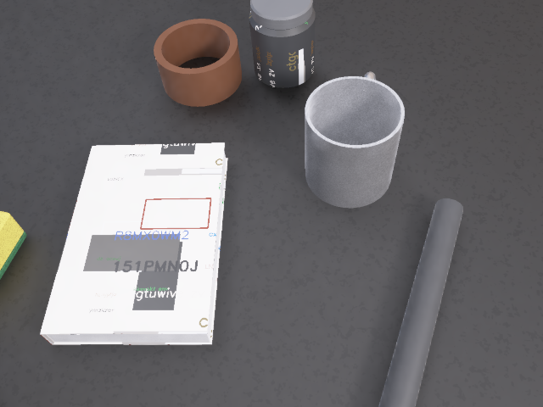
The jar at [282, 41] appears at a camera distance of 545 millimetres.
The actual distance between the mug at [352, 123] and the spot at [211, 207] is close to 166 millimetres.
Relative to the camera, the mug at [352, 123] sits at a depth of 531 millimetres.
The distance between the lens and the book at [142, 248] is 466 millimetres.
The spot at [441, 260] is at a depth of 444 millimetres.
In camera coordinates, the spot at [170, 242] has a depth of 468 millimetres.
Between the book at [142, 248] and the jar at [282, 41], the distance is 255 millimetres.
